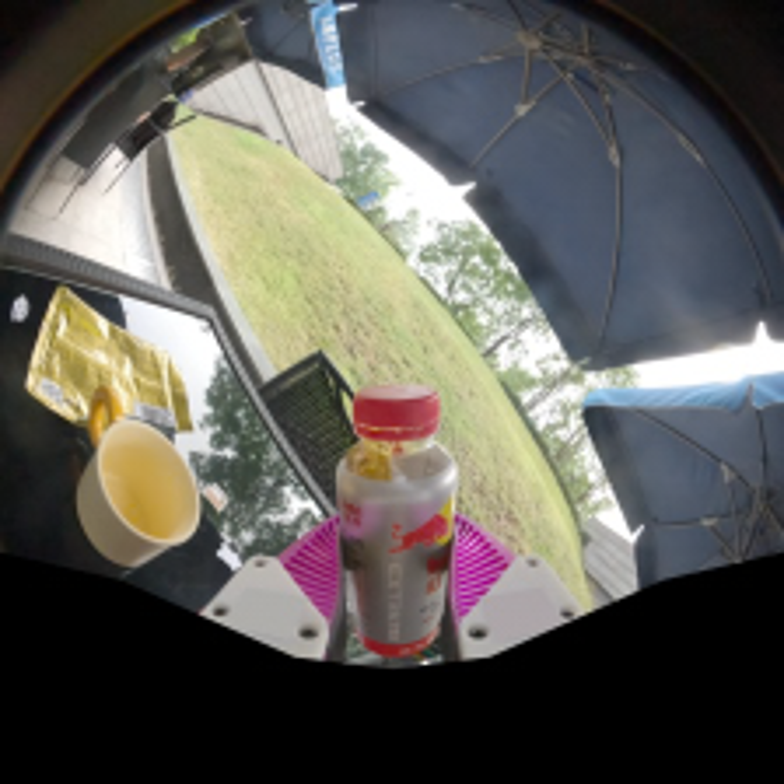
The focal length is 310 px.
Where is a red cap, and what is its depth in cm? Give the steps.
Pixel: (397, 411)
Opposite edges: (355, 413), (439, 413)
Apparent size = 439 - 355 = 84 px
Real size ≈ 3.1 cm
Depth = focal length * real size / apparent size = 310 * 3.1 / 84 = 11.4 cm
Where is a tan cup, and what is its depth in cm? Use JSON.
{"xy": [141, 484], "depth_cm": 16.8}
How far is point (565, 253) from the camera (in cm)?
131.5
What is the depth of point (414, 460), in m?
0.11
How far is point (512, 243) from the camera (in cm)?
147.7
